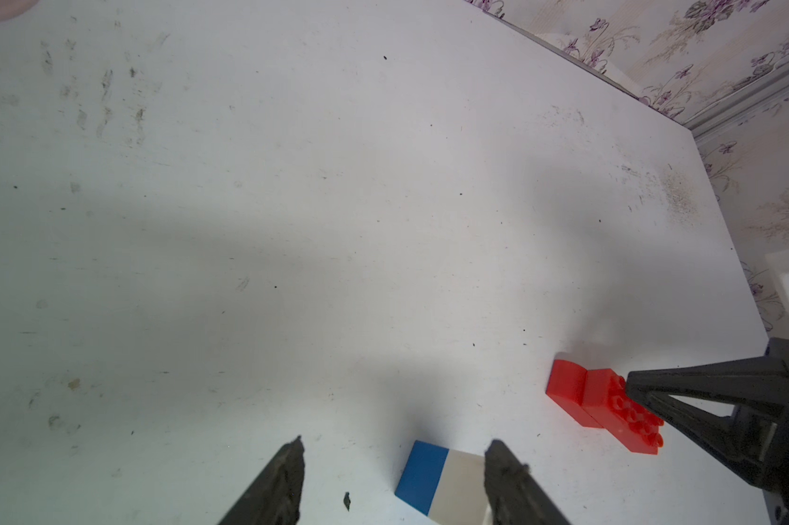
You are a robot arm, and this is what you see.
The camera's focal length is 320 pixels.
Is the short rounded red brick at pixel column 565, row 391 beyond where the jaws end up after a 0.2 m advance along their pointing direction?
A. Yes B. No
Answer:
B
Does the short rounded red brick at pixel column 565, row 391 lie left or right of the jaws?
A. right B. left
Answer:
A
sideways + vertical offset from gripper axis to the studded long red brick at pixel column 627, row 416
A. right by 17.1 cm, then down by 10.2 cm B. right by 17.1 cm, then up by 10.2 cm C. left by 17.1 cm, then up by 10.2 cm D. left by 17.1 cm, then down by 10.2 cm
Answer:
A
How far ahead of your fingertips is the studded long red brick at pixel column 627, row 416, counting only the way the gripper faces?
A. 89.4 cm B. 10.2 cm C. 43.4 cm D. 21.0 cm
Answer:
B
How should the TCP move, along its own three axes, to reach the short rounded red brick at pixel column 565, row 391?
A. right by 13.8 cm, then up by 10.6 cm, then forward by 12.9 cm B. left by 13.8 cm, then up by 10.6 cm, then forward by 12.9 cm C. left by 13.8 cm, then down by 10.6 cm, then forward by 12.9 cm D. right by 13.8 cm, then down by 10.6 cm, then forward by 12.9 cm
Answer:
D
